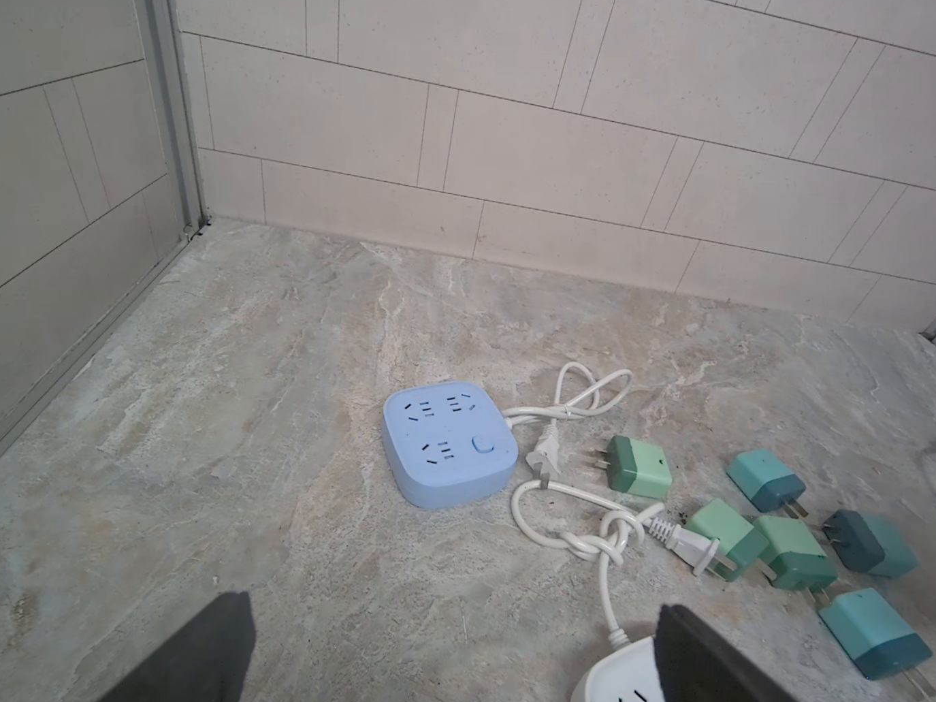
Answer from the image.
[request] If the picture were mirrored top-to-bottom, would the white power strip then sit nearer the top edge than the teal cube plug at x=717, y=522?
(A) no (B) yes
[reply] (B) yes
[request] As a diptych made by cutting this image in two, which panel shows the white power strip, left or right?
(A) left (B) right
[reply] (B) right
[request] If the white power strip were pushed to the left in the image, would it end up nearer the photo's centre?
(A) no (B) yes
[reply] (B) yes
